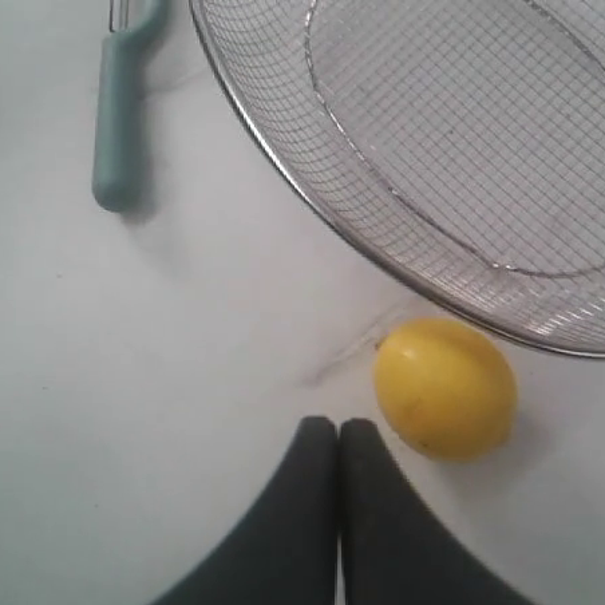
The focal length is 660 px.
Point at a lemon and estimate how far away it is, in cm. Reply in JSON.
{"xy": [446, 384], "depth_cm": 27.1}
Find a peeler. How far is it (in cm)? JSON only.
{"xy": [118, 147], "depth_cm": 34.4}
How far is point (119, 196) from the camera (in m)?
0.34
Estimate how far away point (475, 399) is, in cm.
27.0
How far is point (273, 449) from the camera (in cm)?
32.4
